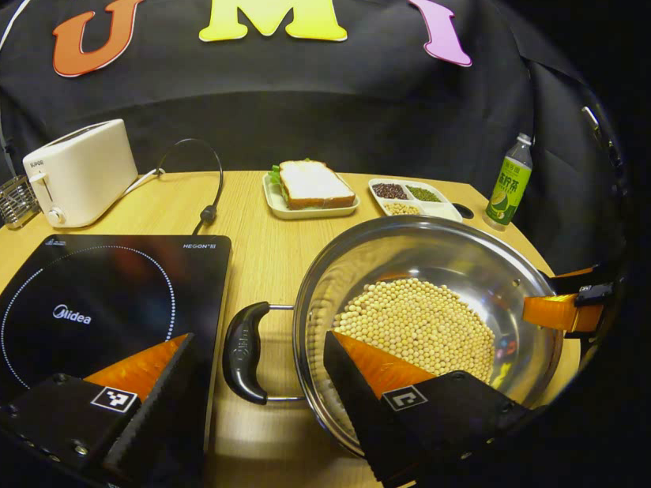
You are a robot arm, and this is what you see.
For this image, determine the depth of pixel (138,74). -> 31.4 cm or so.
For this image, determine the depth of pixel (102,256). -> 17.5 cm or so.
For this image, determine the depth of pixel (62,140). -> 20.6 cm or so.
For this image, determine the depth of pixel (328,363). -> 13.7 cm or so.
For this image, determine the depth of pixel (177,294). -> 16.9 cm or so.
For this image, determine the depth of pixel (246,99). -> 43.3 cm or so.
